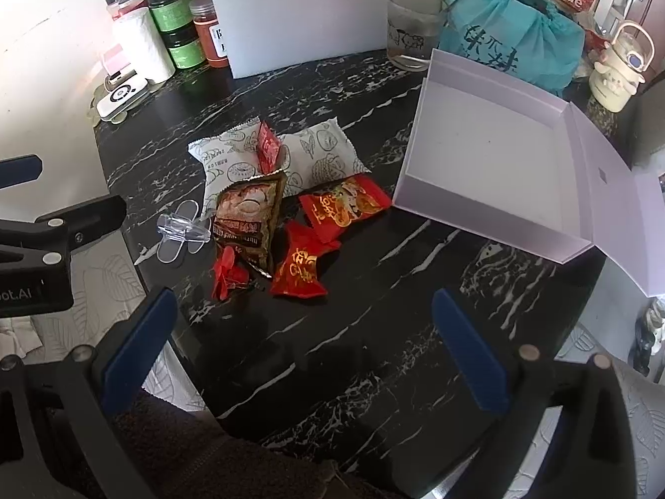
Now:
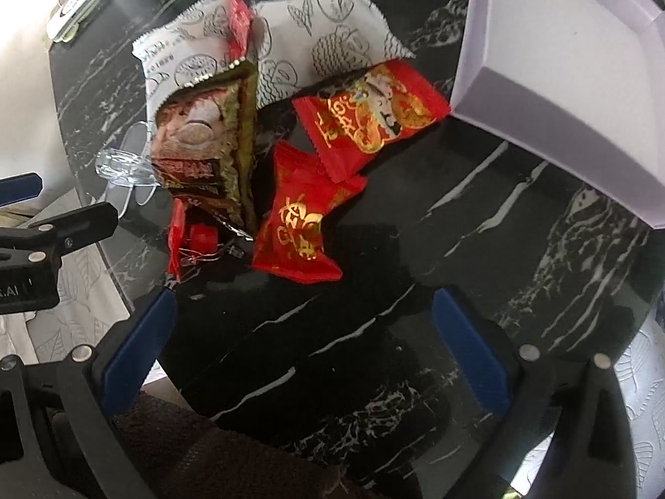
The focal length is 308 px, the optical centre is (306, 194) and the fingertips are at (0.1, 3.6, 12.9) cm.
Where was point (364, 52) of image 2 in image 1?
[341, 169]
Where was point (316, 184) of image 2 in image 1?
[312, 243]
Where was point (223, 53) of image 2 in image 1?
[257, 163]
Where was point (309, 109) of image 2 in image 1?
[308, 202]
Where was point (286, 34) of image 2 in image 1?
[298, 157]
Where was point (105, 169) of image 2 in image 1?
[165, 227]
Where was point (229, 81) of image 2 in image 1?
[270, 180]
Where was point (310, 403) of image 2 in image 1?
[305, 391]
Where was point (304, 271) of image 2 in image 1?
[304, 293]
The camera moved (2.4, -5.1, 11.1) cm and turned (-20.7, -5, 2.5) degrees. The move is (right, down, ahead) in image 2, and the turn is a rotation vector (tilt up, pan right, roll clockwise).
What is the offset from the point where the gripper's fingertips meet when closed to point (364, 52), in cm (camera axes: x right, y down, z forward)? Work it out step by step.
In image 1: (341, 169)
Lens distortion: too large to triangulate
Estimated depth ≈ 16.4 cm
Right of the camera ≈ 3.4 cm
Down from the camera ≈ -8.4 cm
From the fingertips = (right, down, depth) - fingertips = (3.4, -8.4, 16.4) - (0.1, 3.6, 12.9) = (3.3, -12.0, 3.5) cm
Between the fingers? no
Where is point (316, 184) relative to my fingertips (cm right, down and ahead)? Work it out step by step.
In image 1: (312, 243)
Lens distortion: small
Corrected for the turn = (312, 243) rotated by (20.7, 5, -2.5) degrees = (339, 129)
Parallax in y = 129 - 184 = -55 px
Pixels from centre = 129 - 194 = -65 px
Depth = (focal length × move down - pixels from centre × move ahead) / parallax = (308 × (-5.1) - (-65) × 11.1) / (-55) = (-1570.8 - (-721.5)) / (-55) = -849.3 / (-55) = 15.4 cm
Right of the camera = (x - centre x) × depth / focal length = (316 - 306) × 15.4 / 308 = 0.5 cm
Down from the camera = (y - centre y) × depth / focal length = (184 - 194) × 15.4 / 308 = -0.5 cm
From the fingertips = (right, down, depth) - fingertips = (0.5, -0.5, 15.4) - (0.1, 3.6, 12.9) = (0.4, -4.1, 2.5) cm
Between the fingers? no
